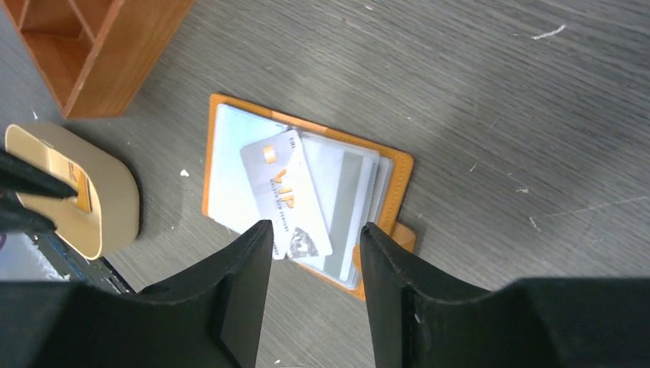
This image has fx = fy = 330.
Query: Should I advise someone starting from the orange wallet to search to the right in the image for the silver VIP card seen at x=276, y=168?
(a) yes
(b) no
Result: (b) no
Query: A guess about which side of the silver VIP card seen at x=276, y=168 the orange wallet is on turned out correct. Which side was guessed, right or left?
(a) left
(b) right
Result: (b) right
